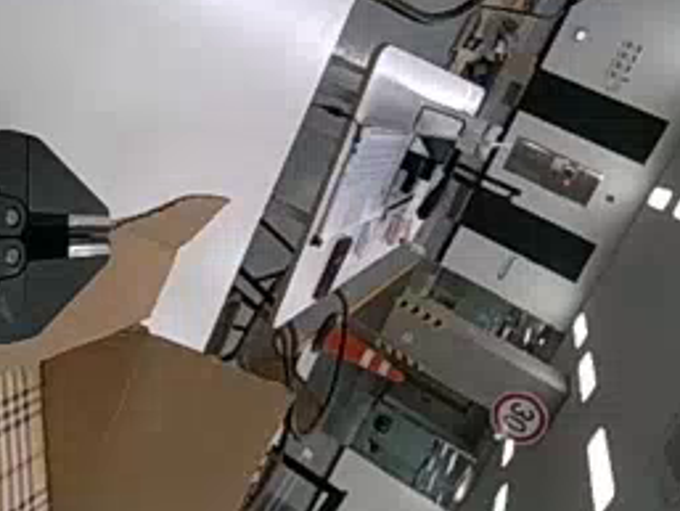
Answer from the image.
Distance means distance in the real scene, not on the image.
Give an estimate of the distance between pixel (340, 242) and pixel (572, 205).
Somewhere around 32 feet.
Give the depth of pixel (379, 229) relative to the camera.
About 5 feet from the camera.
From the viewpoint of this shot, is pixel (631, 313) under 50 feet away?
yes
How much farther away does pixel (572, 205) sit than pixel (633, 300)?
About 10 feet.
Let me check the distance from pixel (390, 271) to pixel (633, 300).
10 feet or so.
what depth is pixel (538, 128) at
Pixel (538, 128) sits about 33 feet away.
